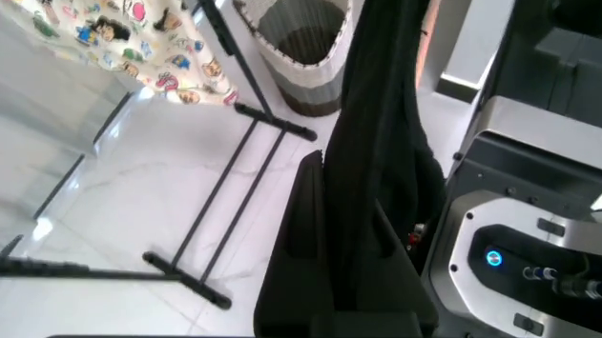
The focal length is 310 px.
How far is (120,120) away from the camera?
1.501m

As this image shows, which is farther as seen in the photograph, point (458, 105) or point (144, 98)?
point (144, 98)

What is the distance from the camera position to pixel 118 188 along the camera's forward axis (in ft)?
4.468

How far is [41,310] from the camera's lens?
121.1cm

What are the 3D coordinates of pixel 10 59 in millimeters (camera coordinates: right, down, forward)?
(-1053, -400, 1107)

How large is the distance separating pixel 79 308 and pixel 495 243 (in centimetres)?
145.3

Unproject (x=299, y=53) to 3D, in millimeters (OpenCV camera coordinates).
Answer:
(-7, -517, 1386)

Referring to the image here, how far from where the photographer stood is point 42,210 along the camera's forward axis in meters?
1.371

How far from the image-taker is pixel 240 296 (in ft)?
3.599

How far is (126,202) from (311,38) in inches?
42.30

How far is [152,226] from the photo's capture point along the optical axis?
1.266m

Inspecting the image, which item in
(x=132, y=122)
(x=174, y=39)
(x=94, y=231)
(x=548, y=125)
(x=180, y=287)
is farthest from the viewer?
(x=132, y=122)

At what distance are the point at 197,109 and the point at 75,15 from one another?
35.42 inches

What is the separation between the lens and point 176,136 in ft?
4.634

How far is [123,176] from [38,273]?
831 mm

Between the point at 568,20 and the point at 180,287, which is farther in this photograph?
the point at 180,287

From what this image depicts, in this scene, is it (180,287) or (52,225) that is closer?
(180,287)

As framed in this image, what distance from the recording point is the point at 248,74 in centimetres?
101.7

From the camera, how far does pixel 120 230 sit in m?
1.282

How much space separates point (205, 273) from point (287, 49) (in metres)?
0.983

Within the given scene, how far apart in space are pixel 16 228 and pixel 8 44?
74.1 centimetres

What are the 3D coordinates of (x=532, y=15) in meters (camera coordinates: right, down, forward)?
(0.304, -0.202, 0.402)

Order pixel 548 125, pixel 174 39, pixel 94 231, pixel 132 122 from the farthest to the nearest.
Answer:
pixel 132 122
pixel 94 231
pixel 174 39
pixel 548 125
